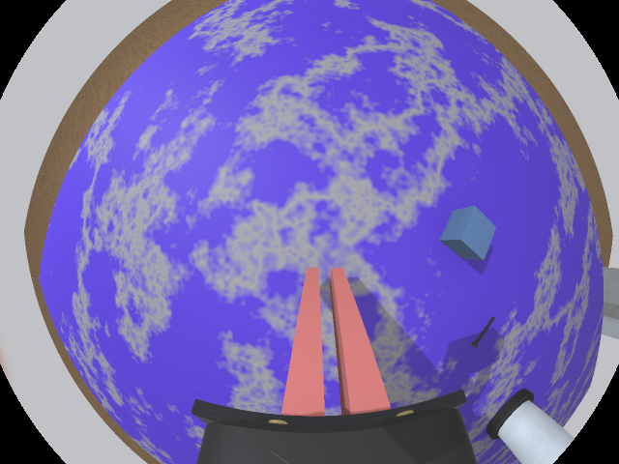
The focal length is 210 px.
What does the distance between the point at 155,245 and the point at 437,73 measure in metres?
0.320

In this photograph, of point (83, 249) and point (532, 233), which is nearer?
point (532, 233)

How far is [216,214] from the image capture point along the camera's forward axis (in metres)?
0.146

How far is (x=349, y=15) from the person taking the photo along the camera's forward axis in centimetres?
15.1

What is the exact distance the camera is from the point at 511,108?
139 millimetres

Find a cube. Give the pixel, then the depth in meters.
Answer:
(468,233), 0.111 meters

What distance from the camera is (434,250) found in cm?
13.8

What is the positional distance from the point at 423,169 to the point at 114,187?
0.300 m

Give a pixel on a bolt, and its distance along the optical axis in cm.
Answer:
(483, 333), 12.8 cm

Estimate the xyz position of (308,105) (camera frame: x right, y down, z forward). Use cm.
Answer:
(-0.1, -10.1, 14.7)

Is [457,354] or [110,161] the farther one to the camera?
[110,161]

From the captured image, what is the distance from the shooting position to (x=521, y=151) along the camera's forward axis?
0.449ft

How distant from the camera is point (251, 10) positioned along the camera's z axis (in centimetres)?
15.8

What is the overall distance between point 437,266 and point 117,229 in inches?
11.66

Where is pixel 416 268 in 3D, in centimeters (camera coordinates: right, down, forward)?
(7.8, 2.7, 13.9)

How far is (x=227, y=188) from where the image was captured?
147 mm

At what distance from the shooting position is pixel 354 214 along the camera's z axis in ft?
0.466

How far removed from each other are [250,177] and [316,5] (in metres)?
0.257
